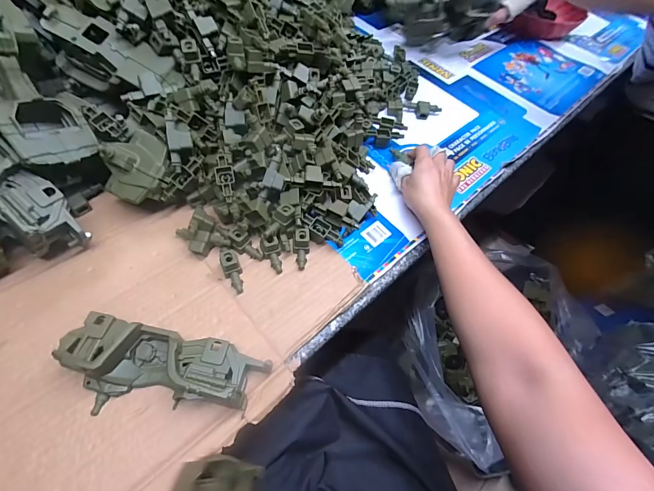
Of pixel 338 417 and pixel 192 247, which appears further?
pixel 338 417

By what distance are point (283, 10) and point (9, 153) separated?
0.38m

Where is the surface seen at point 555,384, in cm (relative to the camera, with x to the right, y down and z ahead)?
(17.4, 10.6, 24.8)

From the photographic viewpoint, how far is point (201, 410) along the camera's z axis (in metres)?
0.30

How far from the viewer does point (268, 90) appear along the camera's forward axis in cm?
43.3

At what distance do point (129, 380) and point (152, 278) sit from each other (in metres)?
0.11

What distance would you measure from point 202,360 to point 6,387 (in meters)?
0.17

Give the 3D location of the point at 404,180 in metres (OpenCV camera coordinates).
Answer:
(0.105, -0.088, 0.454)

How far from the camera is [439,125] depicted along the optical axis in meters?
0.58

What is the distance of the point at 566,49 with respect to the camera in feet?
2.64

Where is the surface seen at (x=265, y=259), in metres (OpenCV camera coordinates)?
(-0.073, 0.017, 0.388)

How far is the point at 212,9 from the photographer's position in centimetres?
44.6

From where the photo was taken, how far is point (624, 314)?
3.510 ft

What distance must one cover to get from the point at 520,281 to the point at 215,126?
88.8cm

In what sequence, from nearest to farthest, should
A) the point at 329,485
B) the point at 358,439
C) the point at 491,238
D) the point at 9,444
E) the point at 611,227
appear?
1. the point at 9,444
2. the point at 329,485
3. the point at 358,439
4. the point at 611,227
5. the point at 491,238

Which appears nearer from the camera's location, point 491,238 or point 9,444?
point 9,444

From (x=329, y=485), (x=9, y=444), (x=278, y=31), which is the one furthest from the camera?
(x=278, y=31)

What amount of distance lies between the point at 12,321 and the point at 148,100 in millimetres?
269

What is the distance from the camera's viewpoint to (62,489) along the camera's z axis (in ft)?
0.84

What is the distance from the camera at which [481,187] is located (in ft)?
1.66

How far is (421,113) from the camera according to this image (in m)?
0.58

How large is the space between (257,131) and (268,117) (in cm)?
5.4

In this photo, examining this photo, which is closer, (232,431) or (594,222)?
(232,431)
